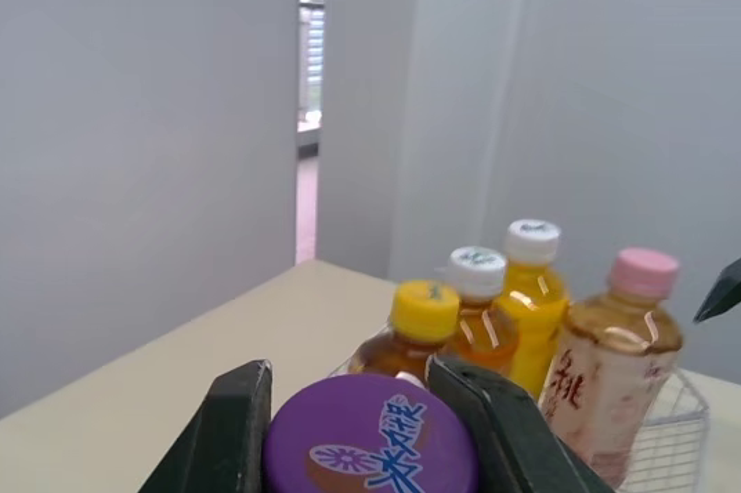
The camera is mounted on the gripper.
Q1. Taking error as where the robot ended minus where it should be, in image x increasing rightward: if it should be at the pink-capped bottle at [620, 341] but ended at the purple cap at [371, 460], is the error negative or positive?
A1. Negative.

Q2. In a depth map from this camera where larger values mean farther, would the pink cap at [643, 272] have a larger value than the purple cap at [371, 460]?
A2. Yes.

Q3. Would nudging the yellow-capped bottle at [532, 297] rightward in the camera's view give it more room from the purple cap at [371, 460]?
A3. Yes.

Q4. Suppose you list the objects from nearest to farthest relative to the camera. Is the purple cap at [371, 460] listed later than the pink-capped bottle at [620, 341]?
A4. No.

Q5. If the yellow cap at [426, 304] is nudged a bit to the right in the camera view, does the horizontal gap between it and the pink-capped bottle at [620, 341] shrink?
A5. Yes.

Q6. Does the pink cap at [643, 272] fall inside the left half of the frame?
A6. No.

